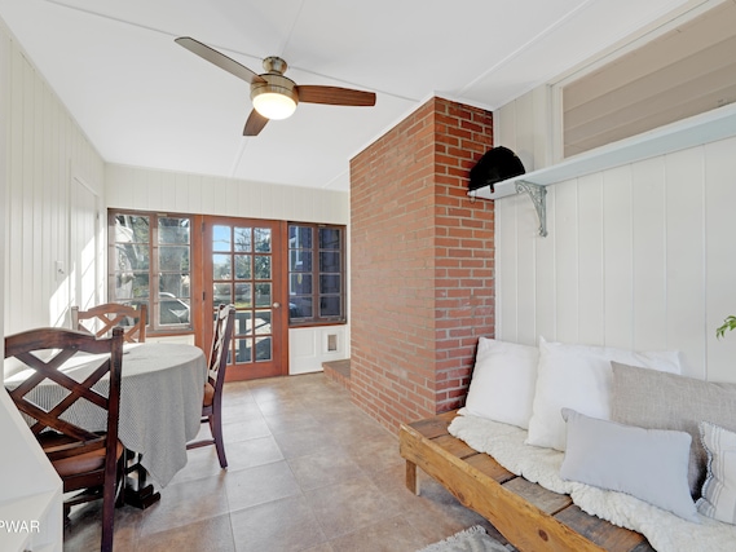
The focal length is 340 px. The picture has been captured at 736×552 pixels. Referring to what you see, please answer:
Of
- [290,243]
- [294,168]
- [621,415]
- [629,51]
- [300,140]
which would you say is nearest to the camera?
[621,415]

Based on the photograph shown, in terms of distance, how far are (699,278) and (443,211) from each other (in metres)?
1.34

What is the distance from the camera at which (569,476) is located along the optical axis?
144cm

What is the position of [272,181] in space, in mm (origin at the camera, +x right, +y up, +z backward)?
(-1212, 1189, -4274)

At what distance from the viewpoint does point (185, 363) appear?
74.0 inches

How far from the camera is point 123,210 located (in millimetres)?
3684

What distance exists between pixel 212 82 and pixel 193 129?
0.80m

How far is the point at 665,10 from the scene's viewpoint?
5.44ft

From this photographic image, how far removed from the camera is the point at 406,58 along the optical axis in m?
1.99

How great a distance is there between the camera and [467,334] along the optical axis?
2475 millimetres

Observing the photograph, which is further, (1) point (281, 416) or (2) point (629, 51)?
(1) point (281, 416)

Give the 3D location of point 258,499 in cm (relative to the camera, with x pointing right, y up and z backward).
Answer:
(-63, -128, -194)

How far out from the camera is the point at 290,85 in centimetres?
179

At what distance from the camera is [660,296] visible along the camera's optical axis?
1.79m

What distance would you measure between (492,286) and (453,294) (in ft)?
1.28

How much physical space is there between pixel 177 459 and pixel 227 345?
2.43 feet

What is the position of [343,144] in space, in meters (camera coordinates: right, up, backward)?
(-0.23, 1.22, -3.15)

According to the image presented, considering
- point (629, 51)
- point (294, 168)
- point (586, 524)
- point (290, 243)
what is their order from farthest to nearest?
point (290, 243)
point (294, 168)
point (629, 51)
point (586, 524)

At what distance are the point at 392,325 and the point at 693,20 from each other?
2.36 m

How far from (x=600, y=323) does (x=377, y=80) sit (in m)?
2.00

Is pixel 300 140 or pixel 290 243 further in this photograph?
pixel 290 243

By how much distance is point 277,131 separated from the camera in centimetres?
284

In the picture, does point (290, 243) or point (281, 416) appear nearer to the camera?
point (281, 416)
